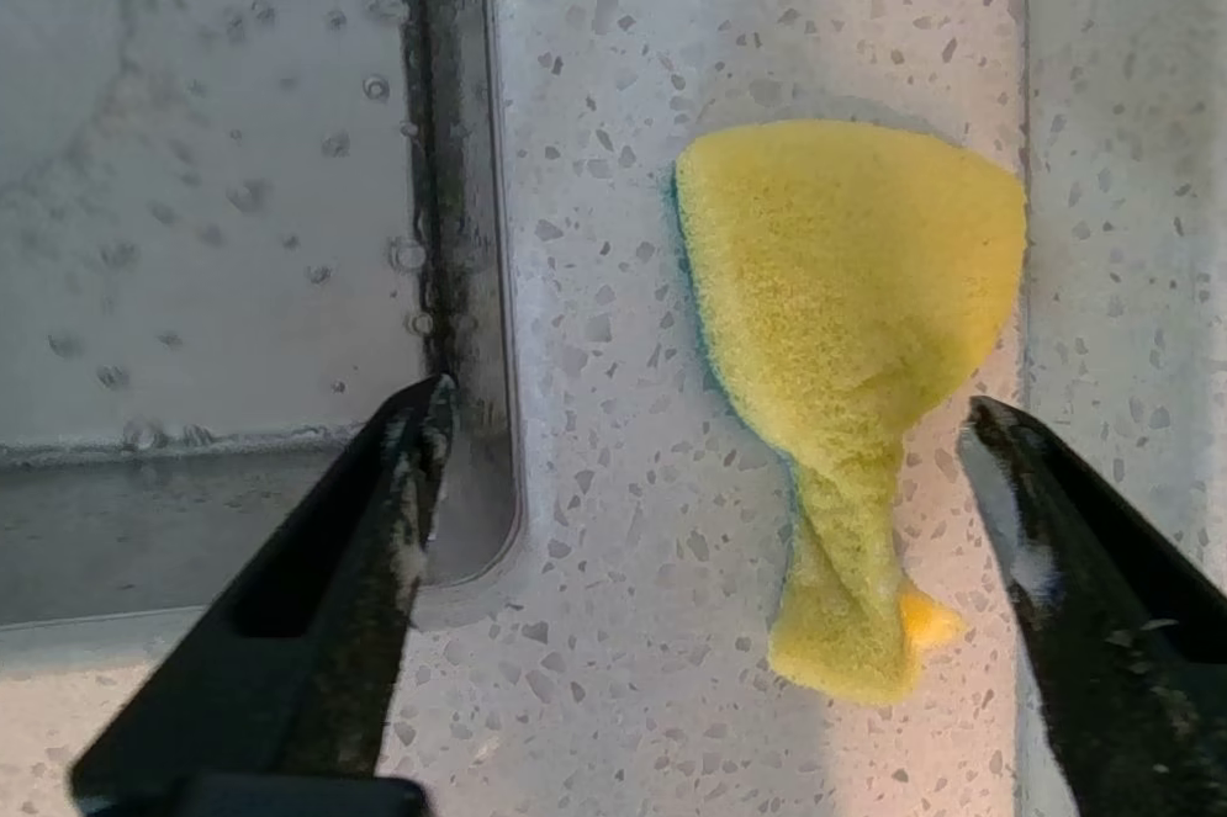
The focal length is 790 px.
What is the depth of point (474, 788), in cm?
14.7
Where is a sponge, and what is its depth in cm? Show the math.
Pixel: (852, 334)
Endpoints: (841, 121), (914, 682)
Span in the image = √((914 − 841)² + (682 − 121)²) = 566 px
True span ≈ 10.5 cm
Distance = focal length × true span ÷ span in the image = 790 × 10.5 ÷ 566 = 14.7 cm
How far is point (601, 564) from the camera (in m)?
0.145
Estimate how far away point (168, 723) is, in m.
0.067
